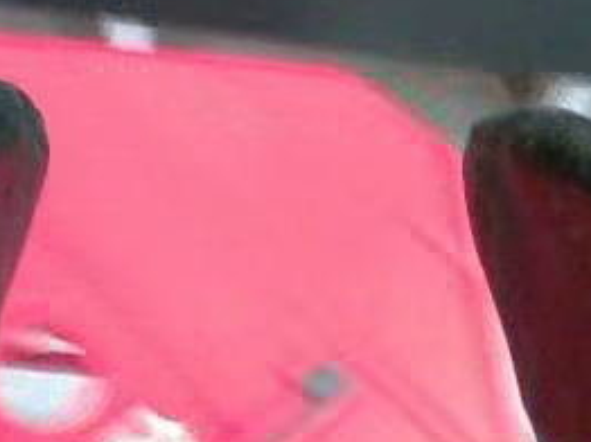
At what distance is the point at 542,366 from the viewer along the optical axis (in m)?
0.089

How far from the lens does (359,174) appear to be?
33.4 cm

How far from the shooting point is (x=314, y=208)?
321mm

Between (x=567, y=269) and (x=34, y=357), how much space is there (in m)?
0.209

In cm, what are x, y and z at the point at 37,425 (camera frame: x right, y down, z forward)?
(-7.1, 5.5, 25.3)

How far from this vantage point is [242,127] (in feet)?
1.100

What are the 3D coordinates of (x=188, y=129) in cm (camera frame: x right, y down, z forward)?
(-4.0, -3.3, 32.9)

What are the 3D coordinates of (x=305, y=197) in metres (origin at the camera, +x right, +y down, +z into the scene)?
(0.002, -0.009, 0.323)

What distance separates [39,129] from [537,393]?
0.183 ft

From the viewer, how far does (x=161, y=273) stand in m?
0.291

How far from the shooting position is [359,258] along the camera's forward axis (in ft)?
1.030

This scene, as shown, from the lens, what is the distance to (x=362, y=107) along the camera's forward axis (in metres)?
0.352

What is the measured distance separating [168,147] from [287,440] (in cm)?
11.0

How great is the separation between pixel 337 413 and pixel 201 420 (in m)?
0.040

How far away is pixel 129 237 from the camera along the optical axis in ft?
0.972

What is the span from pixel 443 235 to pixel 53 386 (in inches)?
5.56

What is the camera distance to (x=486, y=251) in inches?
4.01
